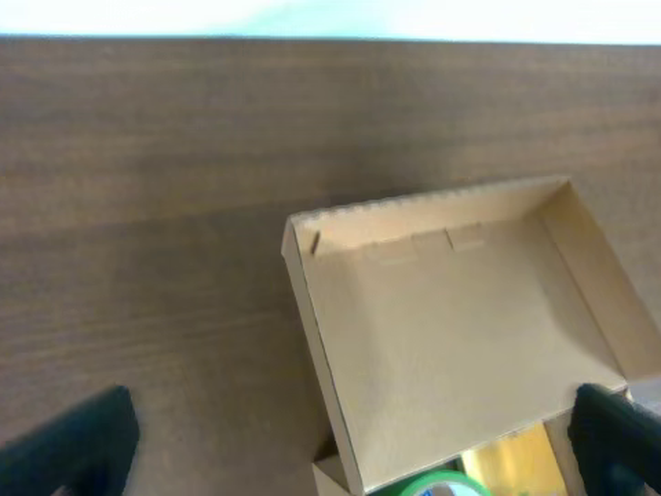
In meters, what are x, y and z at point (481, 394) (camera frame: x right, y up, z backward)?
(0.087, -0.085, -0.252)

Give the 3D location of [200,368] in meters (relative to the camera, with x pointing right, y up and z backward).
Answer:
(-0.088, -0.082, -0.309)

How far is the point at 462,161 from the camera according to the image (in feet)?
1.341

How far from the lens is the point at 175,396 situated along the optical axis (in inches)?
11.86

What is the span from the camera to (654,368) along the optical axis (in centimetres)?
26.0

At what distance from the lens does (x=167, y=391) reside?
0.987 feet

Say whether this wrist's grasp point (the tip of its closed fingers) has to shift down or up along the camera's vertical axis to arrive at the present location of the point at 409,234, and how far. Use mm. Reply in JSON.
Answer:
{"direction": "up", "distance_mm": 42}

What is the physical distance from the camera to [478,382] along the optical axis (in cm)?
25.6

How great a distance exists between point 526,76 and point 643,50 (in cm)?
20.0

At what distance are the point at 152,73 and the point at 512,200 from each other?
287 millimetres

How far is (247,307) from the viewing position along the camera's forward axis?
328mm

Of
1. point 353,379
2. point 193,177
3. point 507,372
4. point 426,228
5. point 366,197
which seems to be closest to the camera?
point 353,379

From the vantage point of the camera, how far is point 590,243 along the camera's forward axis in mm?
286

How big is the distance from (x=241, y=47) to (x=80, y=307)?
24.0cm

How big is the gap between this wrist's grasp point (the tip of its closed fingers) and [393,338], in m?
0.166

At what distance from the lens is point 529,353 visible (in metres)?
0.271

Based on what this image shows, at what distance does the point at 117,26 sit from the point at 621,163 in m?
0.497

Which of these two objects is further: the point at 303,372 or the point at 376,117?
the point at 376,117

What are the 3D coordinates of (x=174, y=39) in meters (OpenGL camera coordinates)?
(-0.125, 0.168, -0.367)

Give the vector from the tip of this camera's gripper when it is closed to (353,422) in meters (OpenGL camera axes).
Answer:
(0.007, -0.057, -0.136)

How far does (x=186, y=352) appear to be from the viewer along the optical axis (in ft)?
1.017

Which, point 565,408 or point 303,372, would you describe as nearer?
point 565,408

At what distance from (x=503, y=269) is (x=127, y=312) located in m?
0.254

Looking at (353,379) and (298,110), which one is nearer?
(353,379)

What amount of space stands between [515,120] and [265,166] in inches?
10.20

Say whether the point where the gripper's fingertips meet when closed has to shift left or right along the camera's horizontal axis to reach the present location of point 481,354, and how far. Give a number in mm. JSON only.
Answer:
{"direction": "right", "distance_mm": 86}

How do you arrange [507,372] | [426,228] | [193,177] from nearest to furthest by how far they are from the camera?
[507,372] < [426,228] < [193,177]
